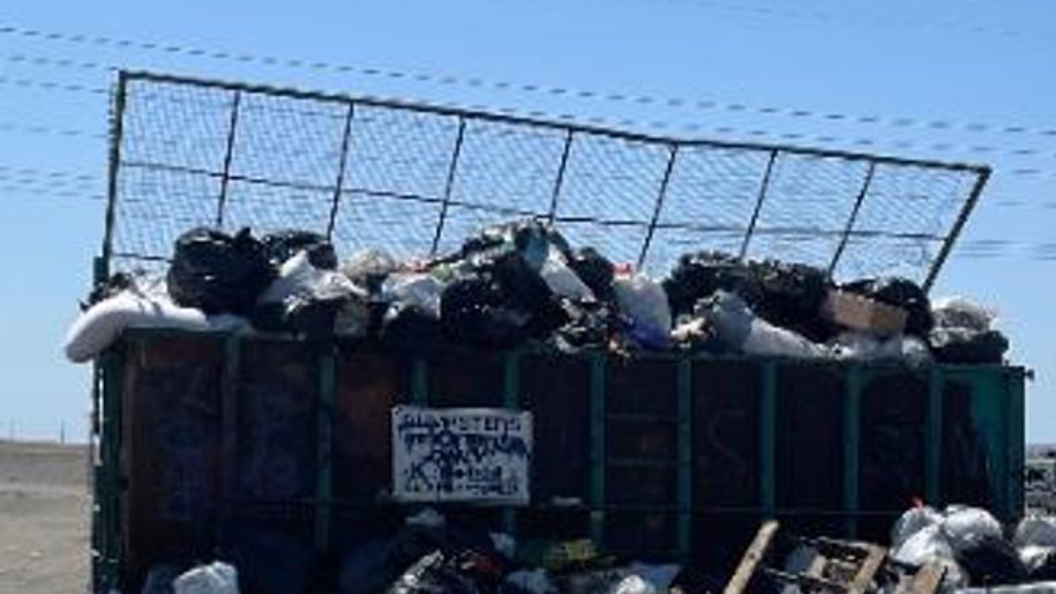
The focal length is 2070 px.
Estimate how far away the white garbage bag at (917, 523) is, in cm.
1310.2
